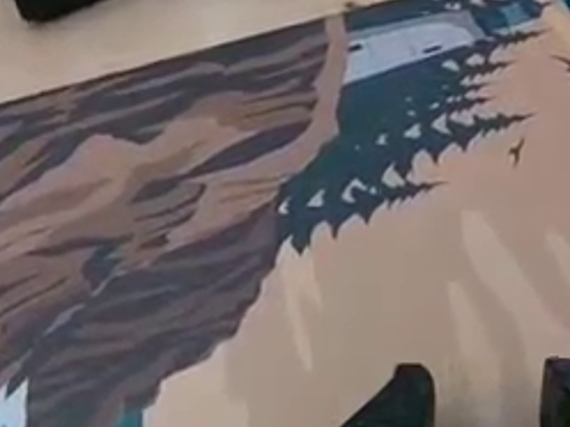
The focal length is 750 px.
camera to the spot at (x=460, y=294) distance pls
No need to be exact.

13 cm

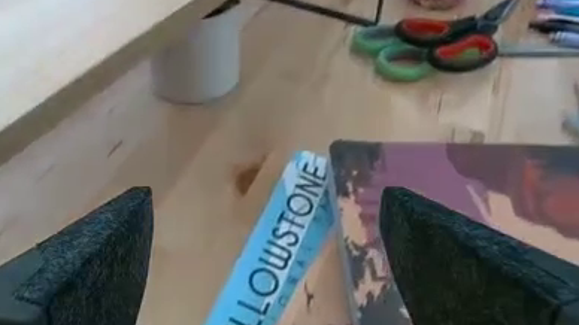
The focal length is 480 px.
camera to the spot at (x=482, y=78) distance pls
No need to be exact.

41 cm

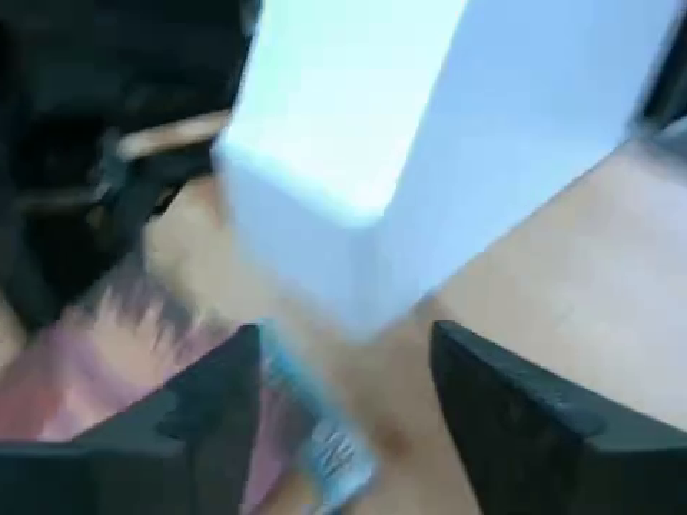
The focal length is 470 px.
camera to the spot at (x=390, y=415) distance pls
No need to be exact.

33 cm

